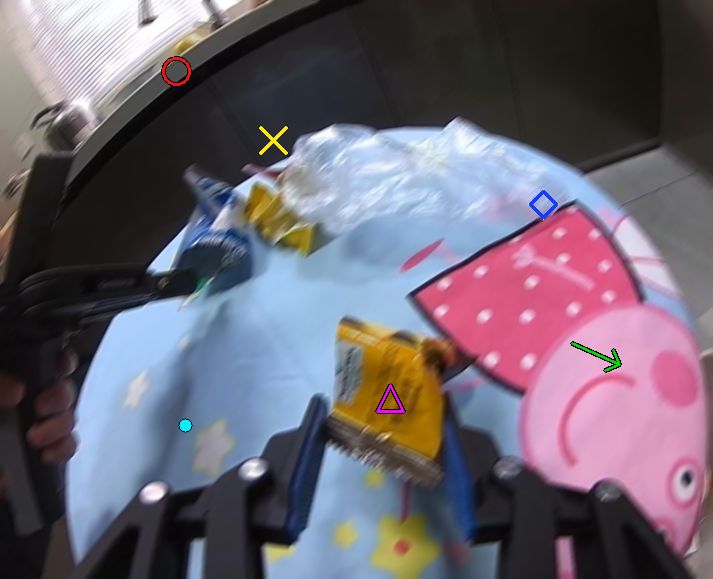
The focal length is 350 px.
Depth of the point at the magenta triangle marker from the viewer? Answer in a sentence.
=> The range from the camera to the point at the magenta triangle marker is 10.4 cm.
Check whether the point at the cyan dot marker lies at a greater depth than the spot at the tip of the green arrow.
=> yes
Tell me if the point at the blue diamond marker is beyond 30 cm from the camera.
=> no
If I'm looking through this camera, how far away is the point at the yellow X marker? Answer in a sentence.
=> In this image, the depth of the point at the yellow X marker is roughly 74.4 cm.
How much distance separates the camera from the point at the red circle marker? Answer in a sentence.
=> The range from the camera to the point at the red circle marker is 56.4 cm.
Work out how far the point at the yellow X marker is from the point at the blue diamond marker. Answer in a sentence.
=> The distance from the point at the yellow X marker to the point at the blue diamond marker is 70.0 cm.
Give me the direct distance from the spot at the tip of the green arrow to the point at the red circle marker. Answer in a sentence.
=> The spot at the tip of the green arrow and the point at the red circle marker sit about 85.1 cm from each other.
